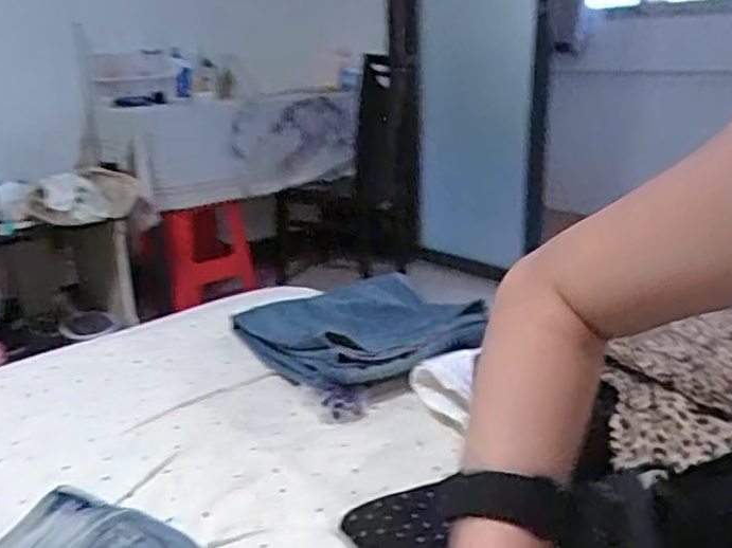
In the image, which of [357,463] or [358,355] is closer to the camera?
[357,463]

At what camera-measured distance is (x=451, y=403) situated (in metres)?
0.821

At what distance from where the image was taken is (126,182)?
2399 mm

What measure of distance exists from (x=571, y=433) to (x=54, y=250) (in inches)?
92.07

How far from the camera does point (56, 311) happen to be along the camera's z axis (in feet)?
8.384

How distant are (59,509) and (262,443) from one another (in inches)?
9.14

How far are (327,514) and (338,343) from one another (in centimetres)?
27.0

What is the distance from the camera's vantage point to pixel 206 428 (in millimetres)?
841

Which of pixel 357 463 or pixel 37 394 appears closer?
pixel 357 463

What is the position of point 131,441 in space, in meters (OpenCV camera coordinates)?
(-0.287, 0.206, 0.834)

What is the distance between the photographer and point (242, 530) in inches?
26.36

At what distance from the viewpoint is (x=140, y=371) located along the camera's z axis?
1.003 m

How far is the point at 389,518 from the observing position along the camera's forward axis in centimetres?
63.4

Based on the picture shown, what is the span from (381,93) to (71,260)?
4.541ft

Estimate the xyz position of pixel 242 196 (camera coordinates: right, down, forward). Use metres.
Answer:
(-0.526, -0.330, 2.888)

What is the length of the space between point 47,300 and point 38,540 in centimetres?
207.7

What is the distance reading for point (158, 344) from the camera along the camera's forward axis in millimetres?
1109

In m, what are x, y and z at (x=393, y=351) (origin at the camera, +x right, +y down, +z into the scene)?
(0.038, 0.109, 0.952)

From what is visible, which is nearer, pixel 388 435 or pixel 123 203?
pixel 388 435

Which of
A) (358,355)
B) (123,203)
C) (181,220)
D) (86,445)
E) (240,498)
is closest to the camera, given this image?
(240,498)

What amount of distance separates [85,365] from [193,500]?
1.327 feet

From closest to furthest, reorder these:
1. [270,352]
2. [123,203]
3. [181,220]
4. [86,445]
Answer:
[86,445] → [270,352] → [123,203] → [181,220]

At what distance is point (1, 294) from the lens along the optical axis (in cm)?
239.1
